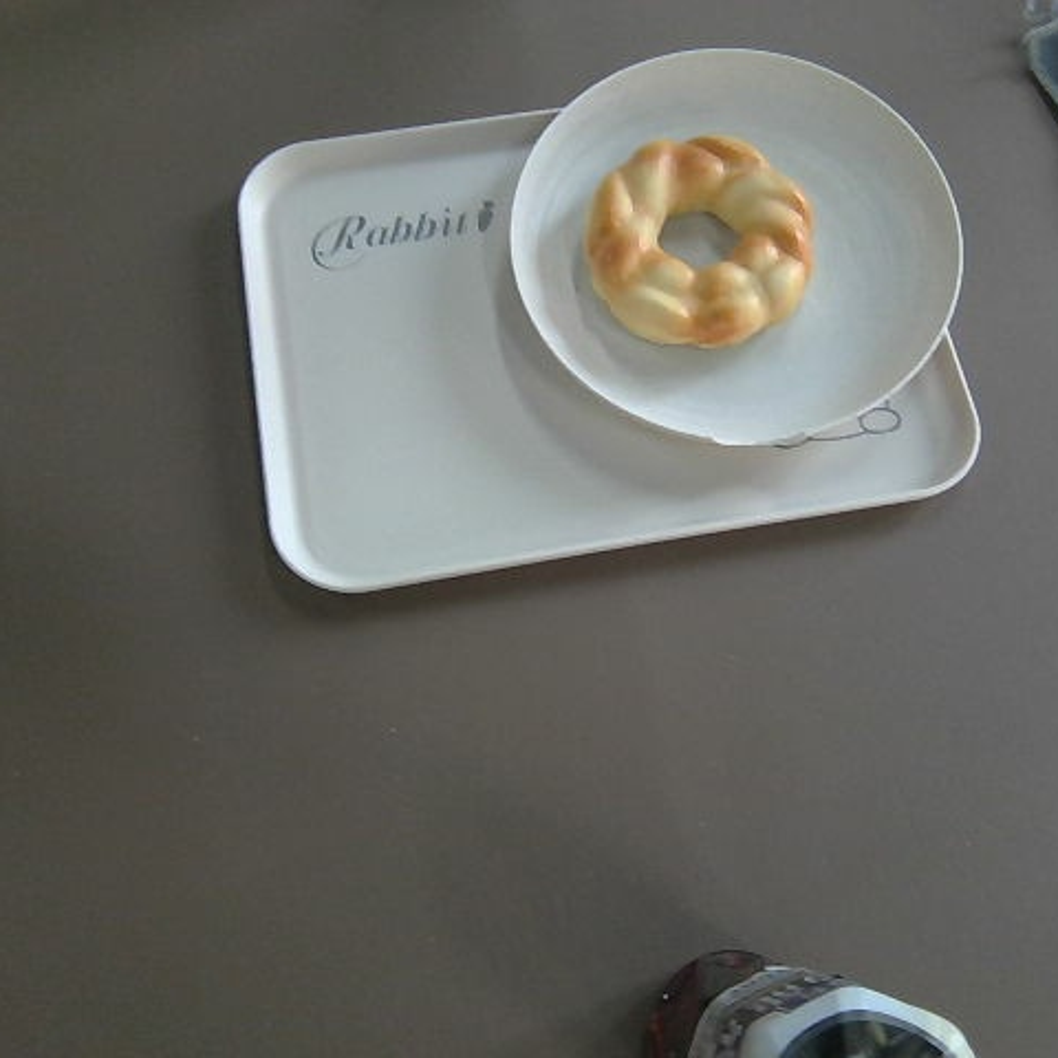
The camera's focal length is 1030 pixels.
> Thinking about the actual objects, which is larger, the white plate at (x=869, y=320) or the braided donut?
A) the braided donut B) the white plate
B
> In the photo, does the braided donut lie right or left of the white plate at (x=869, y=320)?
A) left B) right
A
